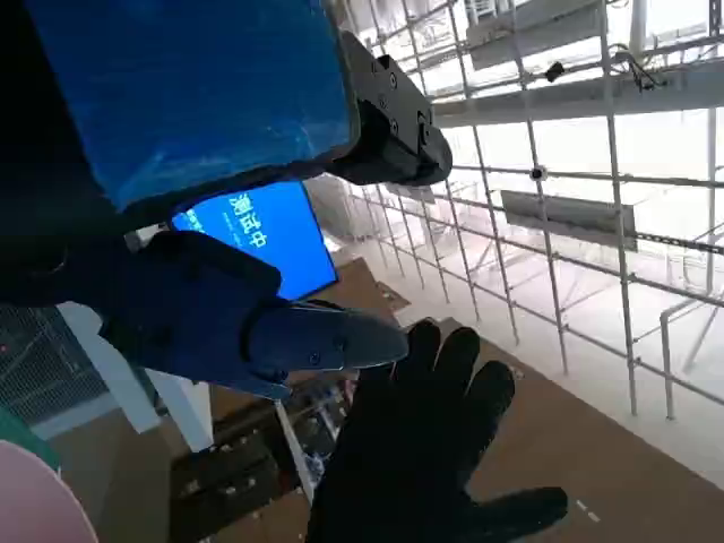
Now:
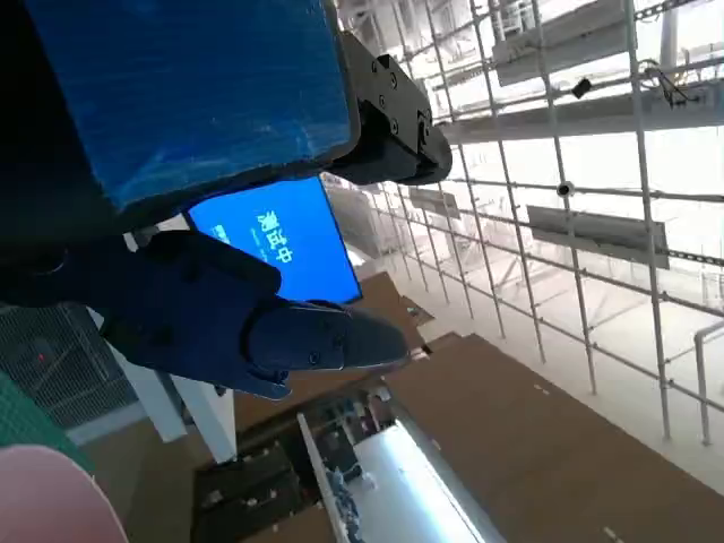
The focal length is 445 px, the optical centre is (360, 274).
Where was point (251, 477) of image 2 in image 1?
[229, 466]
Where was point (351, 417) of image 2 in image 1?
[329, 404]
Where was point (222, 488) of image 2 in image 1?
[199, 477]
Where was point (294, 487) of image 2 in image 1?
[273, 473]
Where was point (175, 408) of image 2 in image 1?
[148, 399]
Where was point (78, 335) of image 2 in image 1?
[43, 326]
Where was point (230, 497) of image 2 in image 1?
[208, 486]
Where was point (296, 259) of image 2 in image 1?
[272, 244]
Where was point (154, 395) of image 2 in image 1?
[125, 385]
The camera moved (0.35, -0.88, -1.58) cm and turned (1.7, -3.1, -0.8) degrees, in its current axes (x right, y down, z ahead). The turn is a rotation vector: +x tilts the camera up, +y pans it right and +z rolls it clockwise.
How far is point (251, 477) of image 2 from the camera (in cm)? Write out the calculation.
Match in image 1: (229, 466)
Lens distortion: small
Corrected for the turn = (229, 466) rotated by (-1.7, 3.1, 0.8) degrees = (250, 477)
Parallax in x = 250 - 251 = -1 px, too small to triangulate
Depth by eye ≈ 287.2 cm
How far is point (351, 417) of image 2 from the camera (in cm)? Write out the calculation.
Match in image 1: (329, 404)
Lens distortion: small
Corrected for the turn = (329, 404) rotated by (-1.7, 3.1, 0.8) degrees = (351, 418)
Parallax in y = 418 - 417 = 1 px, too small to triangulate
Depth by eye ≈ 339.9 cm
